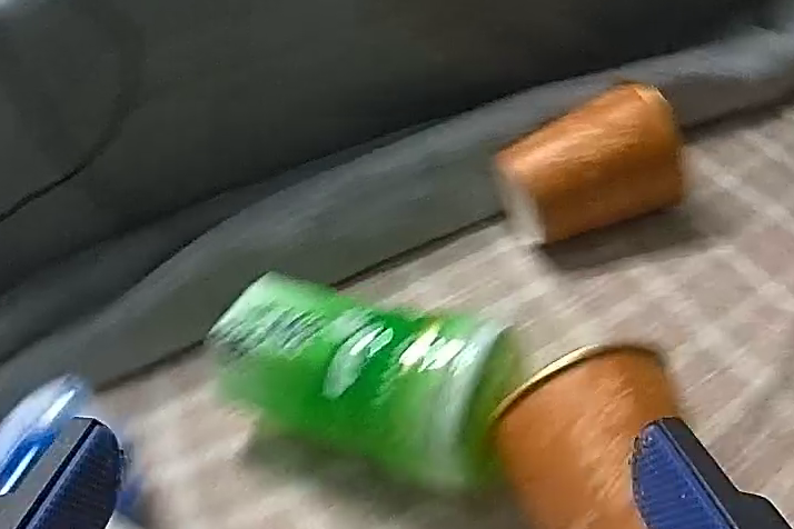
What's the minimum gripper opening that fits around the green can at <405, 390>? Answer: 0.055m
